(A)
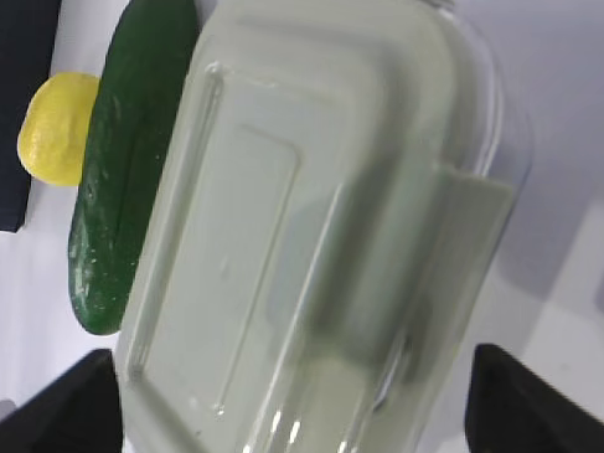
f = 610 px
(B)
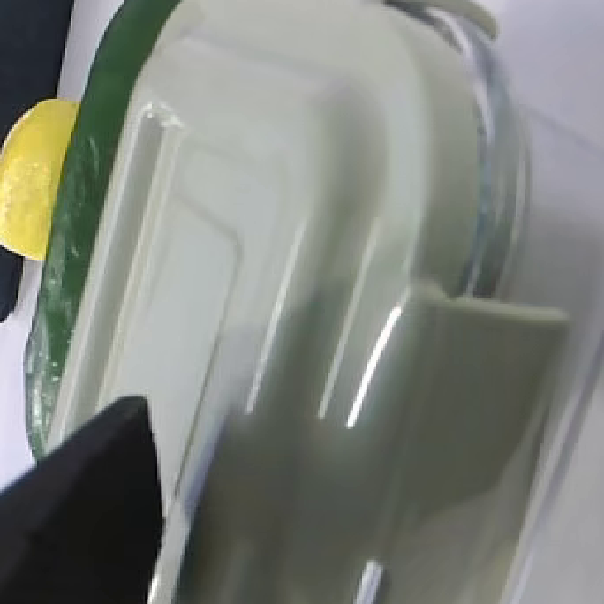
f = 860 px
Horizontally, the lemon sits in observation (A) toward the left.
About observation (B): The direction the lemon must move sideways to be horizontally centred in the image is right.
